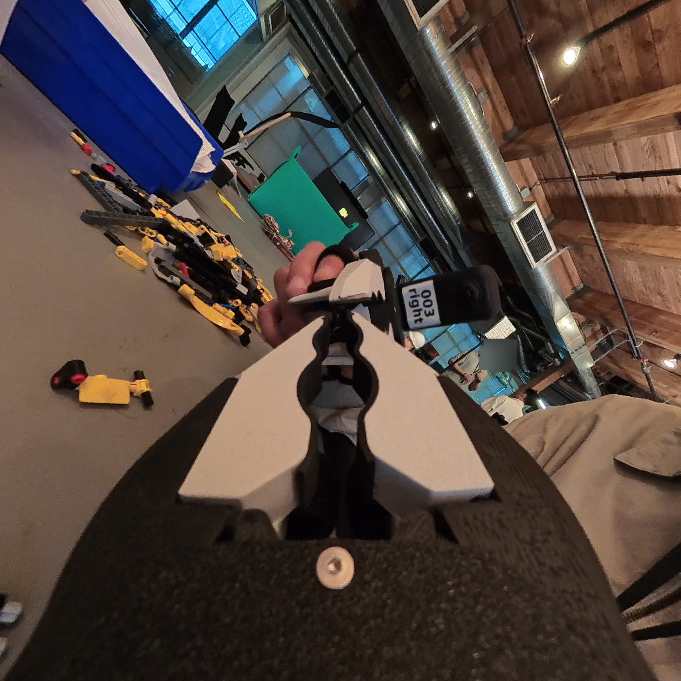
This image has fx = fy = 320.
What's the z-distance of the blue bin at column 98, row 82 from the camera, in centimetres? Looks like 36.6 centimetres.
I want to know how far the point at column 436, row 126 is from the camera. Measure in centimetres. The point at column 436, row 126 sits about 454.7 centimetres away.
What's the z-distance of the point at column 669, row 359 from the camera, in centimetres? Its depth is about 373.8 centimetres.
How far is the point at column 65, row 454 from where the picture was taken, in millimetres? Around 135 millimetres.
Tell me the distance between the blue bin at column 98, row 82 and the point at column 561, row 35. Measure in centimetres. Estimated: 390.5 centimetres.
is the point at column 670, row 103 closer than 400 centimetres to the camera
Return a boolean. true
